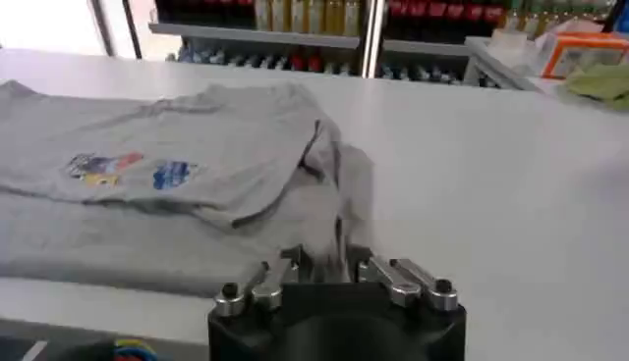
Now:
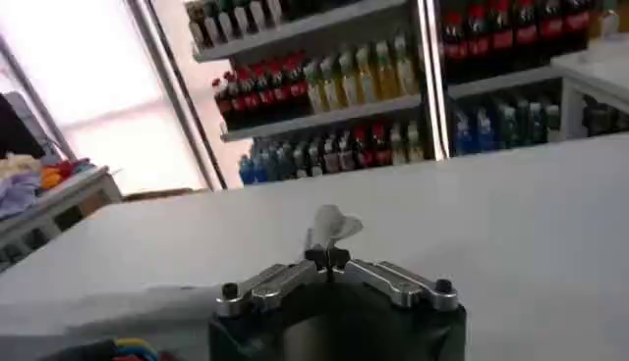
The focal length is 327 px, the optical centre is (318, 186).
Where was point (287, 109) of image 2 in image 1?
[229, 16]
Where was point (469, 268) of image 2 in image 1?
[379, 137]
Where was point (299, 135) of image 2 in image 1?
[235, 49]
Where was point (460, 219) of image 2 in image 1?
[378, 113]
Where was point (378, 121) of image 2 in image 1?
[315, 56]
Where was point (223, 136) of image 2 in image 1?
[151, 25]
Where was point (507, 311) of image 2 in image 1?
[399, 159]
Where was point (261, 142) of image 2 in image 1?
[193, 46]
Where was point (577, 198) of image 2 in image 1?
[456, 115]
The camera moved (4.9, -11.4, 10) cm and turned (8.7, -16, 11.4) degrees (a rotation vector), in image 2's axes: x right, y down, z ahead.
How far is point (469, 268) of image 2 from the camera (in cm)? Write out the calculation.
Match in image 1: (379, 137)
Lens distortion: small
With the camera's turn undone = (379, 137) rotated by (-8.7, 16, -11.4) degrees = (472, 163)
Disparity in y = 163 - 268 = -105 px
Pixels from centre = 163 - 186 = -23 px
Depth = (focal length * move down - pixels from centre * move ahead) / disparity = (327 * (-11.4) - (-23) * 10) / (-105) = (-3727.8 - (-230)) / (-105) = -3497.8 / (-105) = 33.3 cm
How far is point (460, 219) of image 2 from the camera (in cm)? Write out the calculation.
Match in image 1: (378, 113)
Lens distortion: small
With the camera's turn undone = (378, 113) rotated by (-8.7, 16, -11.4) degrees = (464, 139)
Disparity in y = 139 - 219 = -80 px
Pixels from centre = 139 - 186 = -47 px
Depth = (focal length * move down - pixels from centre * move ahead) / disparity = (327 * (-11.4) - (-47) * 10) / (-80) = (-3727.8 - (-470)) / (-80) = -3257.8 / (-80) = 40.7 cm
